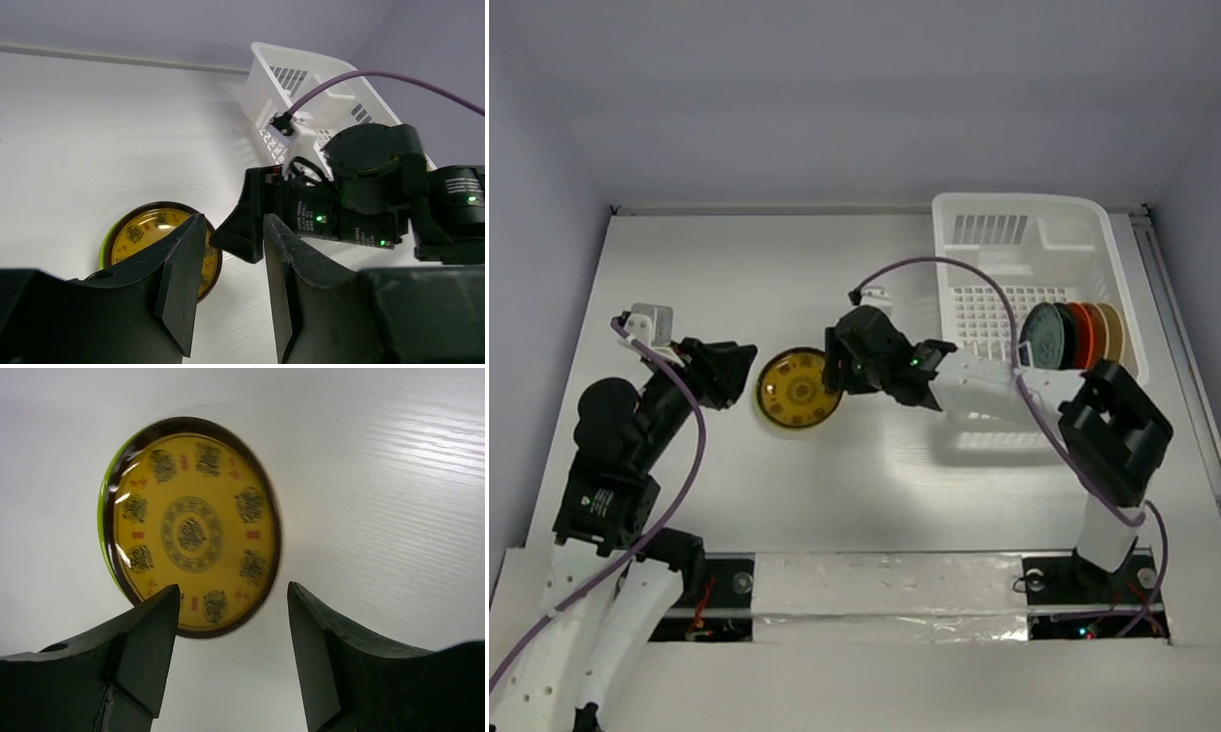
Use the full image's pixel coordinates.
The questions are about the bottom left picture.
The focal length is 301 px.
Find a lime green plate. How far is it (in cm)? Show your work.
Position in the image: (106, 530)
Opposite edges: (169, 418), (209, 637)
Span in pixels = sqrt((209 - 169)**2 + (637 - 418)**2) = 223 px
Physical span ~ 15.0 cm
Depth = focal length * physical span / span in pixels = 301 * 15.0 / 223 = 20.2 cm
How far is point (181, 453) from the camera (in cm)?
20.0
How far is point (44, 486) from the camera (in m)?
0.28
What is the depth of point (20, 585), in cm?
31.1
